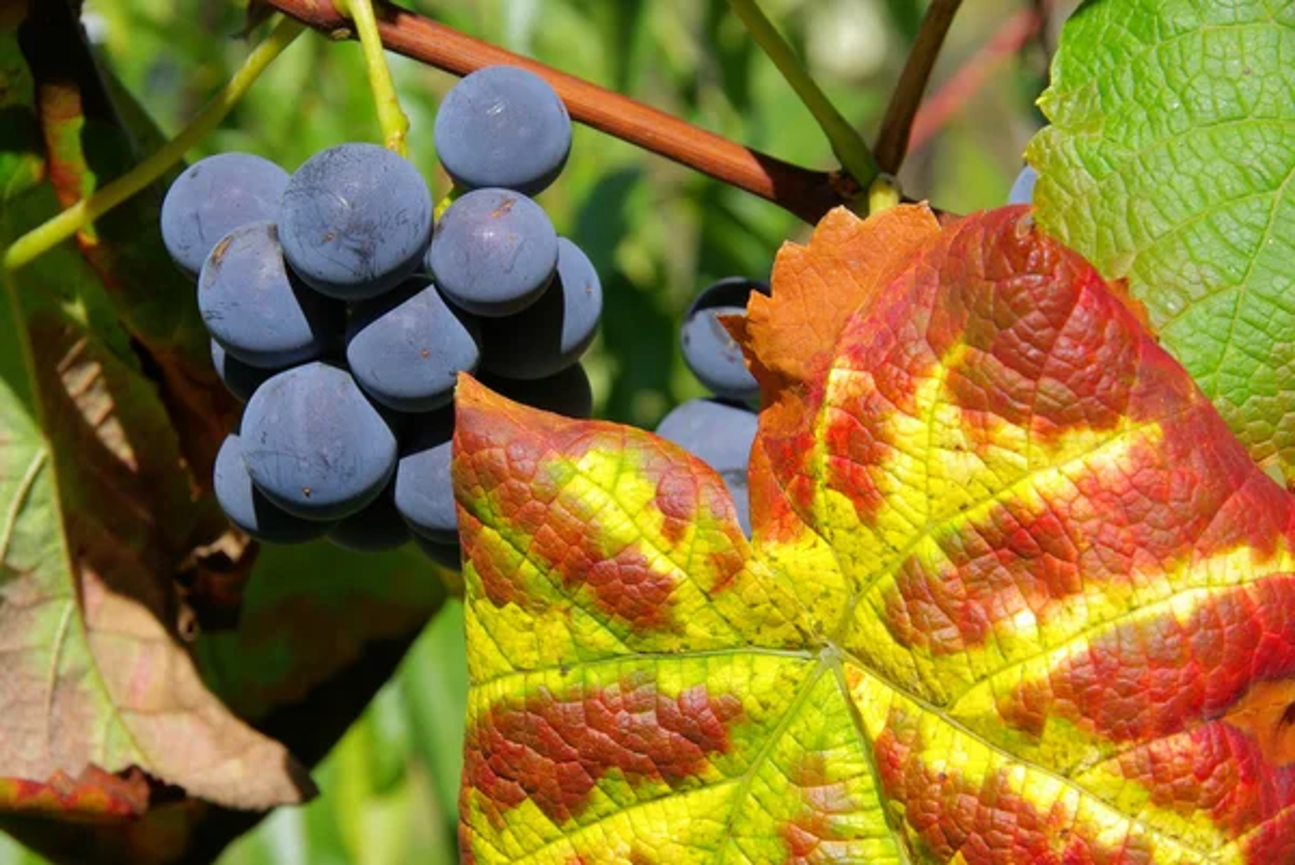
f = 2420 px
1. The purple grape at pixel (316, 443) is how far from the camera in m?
0.235
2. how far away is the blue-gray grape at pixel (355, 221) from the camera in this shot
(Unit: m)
0.227
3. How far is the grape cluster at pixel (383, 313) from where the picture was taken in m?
0.235
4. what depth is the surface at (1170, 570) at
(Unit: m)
0.204
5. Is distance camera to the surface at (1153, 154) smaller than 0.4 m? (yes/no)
yes
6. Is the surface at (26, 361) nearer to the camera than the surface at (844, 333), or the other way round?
surface at (844, 333)
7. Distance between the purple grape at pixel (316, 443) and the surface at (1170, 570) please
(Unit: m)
0.083
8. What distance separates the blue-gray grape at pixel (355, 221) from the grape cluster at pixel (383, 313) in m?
0.012
